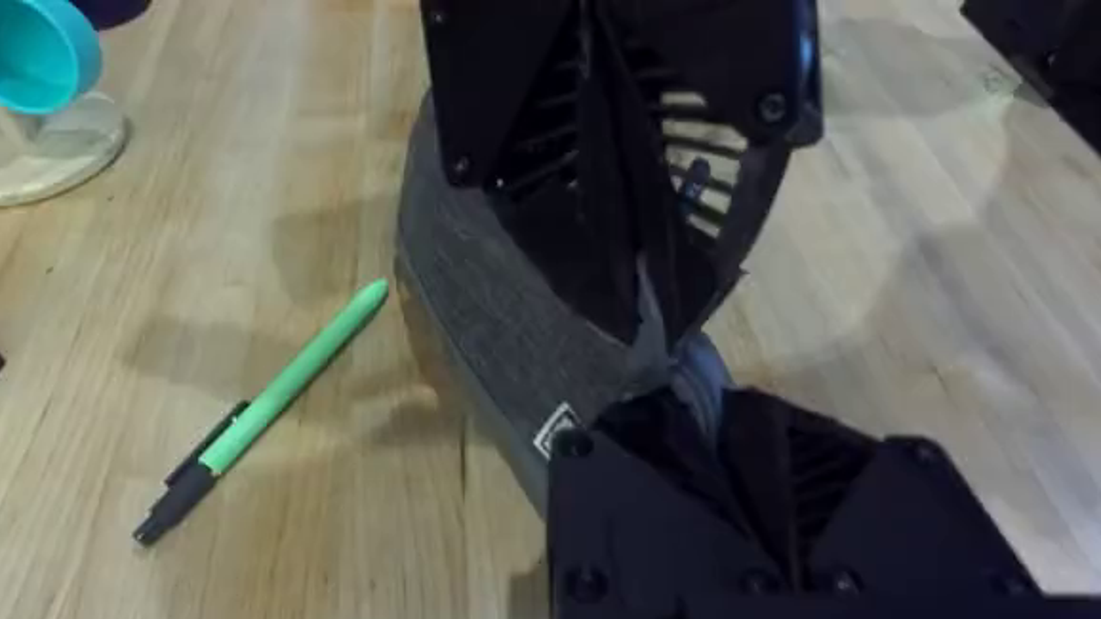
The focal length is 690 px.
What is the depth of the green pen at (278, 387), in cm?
27.7
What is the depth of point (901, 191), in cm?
38.4
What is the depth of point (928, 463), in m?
0.155
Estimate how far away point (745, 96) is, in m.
0.135
